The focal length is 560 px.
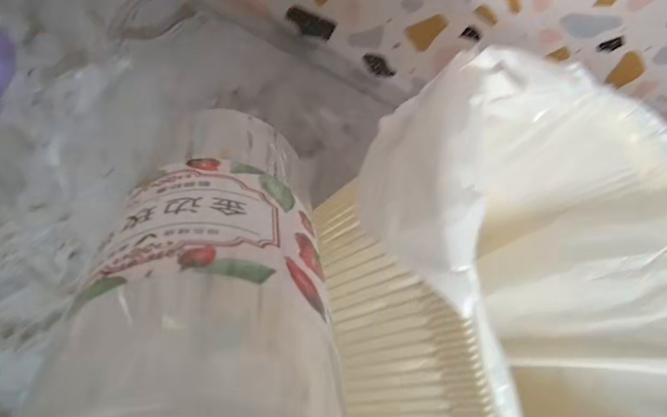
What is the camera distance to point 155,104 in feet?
1.62

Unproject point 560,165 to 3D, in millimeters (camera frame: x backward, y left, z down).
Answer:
(-364, -151, -26)

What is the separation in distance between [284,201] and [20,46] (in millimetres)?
358

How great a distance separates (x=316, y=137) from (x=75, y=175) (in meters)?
0.24

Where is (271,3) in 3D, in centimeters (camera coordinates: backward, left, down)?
(-58.5, 6.2, -19.3)

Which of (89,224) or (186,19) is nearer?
(89,224)

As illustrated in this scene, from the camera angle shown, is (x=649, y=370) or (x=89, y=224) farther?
(x=89, y=224)

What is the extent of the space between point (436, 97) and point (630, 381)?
0.821 ft

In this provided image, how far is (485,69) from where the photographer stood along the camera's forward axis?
0.24 metres

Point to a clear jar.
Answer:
(196,369)

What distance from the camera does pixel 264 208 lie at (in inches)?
6.66

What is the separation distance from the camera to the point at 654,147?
0.34m

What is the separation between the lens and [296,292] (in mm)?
144

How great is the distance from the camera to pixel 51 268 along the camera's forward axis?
40.7 centimetres

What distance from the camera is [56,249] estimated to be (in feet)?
1.35

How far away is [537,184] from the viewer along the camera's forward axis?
0.38 meters

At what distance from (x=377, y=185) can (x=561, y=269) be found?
20.3 centimetres
